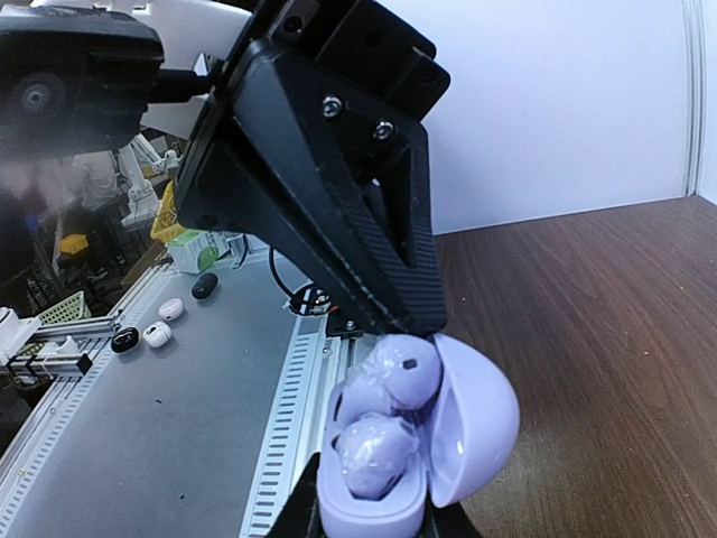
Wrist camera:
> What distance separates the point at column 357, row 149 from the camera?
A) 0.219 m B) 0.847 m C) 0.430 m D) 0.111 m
D) 0.111 m
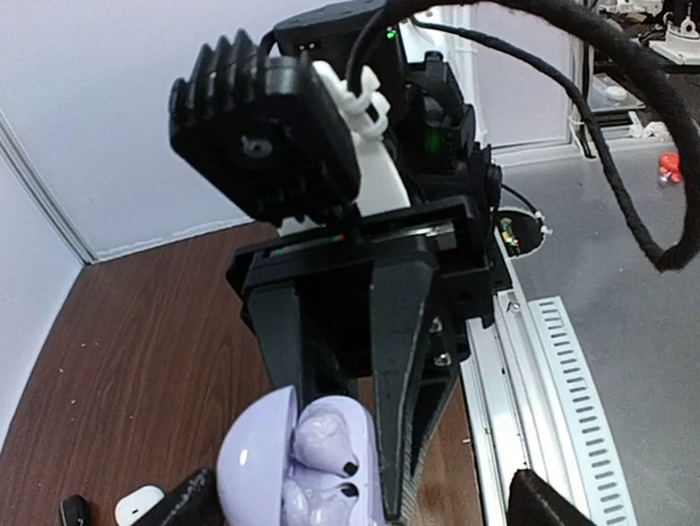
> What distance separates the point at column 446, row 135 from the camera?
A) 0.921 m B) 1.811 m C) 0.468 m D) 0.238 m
D) 0.238 m
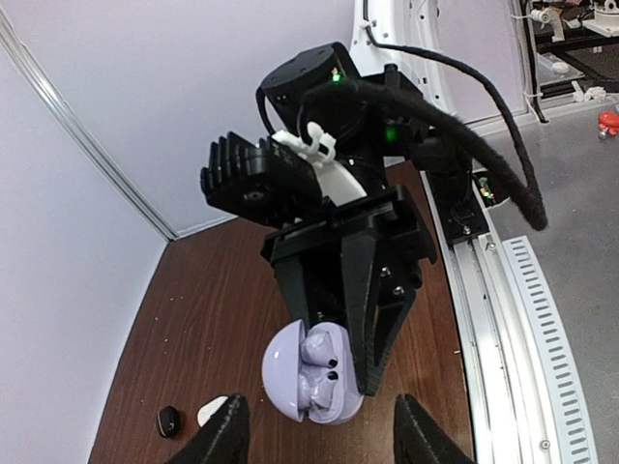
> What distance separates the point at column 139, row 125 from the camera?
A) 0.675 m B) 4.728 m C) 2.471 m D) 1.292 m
A) 0.675 m
